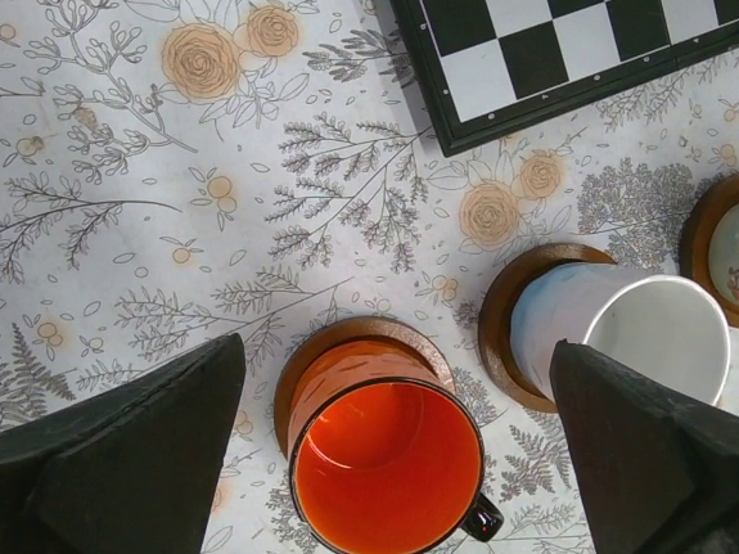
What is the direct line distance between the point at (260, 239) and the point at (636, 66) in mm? 243 mm
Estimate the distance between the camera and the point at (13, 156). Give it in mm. 288 mm
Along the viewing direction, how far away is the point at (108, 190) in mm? 297 mm
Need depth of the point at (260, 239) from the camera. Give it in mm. 313 mm
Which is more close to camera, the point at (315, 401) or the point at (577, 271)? the point at (315, 401)
